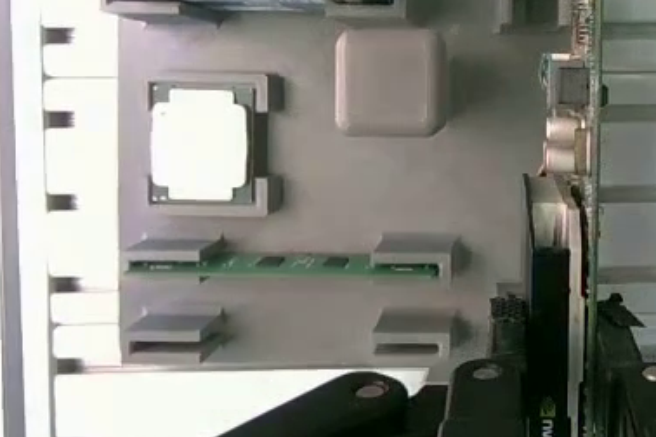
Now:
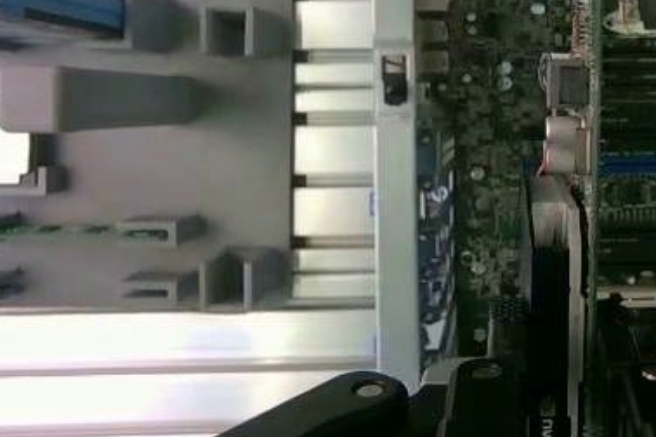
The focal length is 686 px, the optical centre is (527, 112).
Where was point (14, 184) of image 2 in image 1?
[226, 201]
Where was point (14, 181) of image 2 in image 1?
[226, 196]
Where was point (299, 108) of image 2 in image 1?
hidden
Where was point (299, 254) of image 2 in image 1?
hidden
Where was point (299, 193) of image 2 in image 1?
hidden
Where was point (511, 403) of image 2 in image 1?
on the gripper
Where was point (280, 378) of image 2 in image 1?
out of view
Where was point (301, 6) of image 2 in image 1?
out of view
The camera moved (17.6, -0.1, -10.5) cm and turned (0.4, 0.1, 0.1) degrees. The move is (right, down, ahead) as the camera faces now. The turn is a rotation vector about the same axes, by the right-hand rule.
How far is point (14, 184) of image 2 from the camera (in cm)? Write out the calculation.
Same point in image 1: (226, 201)
Lens distortion: too large to triangulate
Depth ≈ 41.4 cm
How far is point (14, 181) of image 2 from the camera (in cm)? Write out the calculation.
Same point in image 1: (226, 196)
Lens distortion: too large to triangulate
Depth ≈ 41.2 cm
